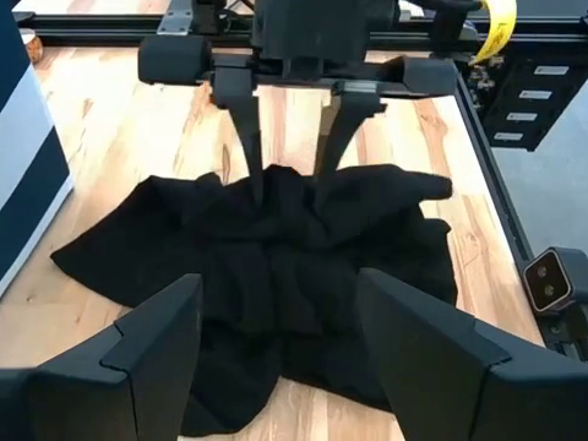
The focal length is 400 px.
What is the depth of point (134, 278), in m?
0.384
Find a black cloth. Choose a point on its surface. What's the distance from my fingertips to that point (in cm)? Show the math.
Where the fingertips would meet: at (282, 294), depth ≈ 11.0 cm
Black cloth: at (279, 255), depth ≈ 37.9 cm
Ahead = object depth − fingertip depth = 37.9 − 11.0 = 26.9 cm
Right of the fingertips ≈ 2.2 cm
Down from the fingertips ≈ 1.0 cm
Distance = √(ahead² + right² + down²) = √(26.9² + 2.2² + 1.0²) = 27.0 cm
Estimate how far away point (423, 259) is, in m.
0.369
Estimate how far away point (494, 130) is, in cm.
69.6
